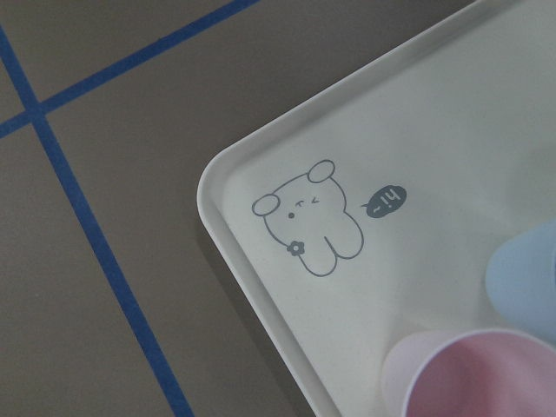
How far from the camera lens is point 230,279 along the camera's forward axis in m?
0.249

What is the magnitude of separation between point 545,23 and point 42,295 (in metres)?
0.376

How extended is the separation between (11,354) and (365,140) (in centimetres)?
25.6

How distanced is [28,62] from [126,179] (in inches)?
4.46

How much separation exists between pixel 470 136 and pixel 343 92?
87 mm

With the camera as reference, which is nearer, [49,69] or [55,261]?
[55,261]

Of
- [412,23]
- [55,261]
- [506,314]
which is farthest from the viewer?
[412,23]

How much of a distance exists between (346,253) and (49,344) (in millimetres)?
189

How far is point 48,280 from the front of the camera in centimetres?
25.1

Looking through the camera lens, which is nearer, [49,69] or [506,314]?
[506,314]

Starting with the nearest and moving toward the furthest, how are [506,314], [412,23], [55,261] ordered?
[506,314] < [55,261] < [412,23]

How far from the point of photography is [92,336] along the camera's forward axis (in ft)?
0.802

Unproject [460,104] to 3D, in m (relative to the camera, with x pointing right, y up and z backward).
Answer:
(0.120, 0.070, -0.265)

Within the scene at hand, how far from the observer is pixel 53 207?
0.260 metres

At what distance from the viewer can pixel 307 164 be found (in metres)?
0.260

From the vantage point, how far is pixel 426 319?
24.1 cm

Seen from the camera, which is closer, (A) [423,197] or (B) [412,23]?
(A) [423,197]

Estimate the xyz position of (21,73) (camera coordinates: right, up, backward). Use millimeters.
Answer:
(-178, 95, -278)

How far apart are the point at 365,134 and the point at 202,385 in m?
0.185

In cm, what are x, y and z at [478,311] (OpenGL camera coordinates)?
(11.9, -6.0, -24.1)

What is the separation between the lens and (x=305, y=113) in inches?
10.28

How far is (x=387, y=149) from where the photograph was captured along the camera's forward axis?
0.855 feet

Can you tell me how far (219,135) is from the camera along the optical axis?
0.873 ft
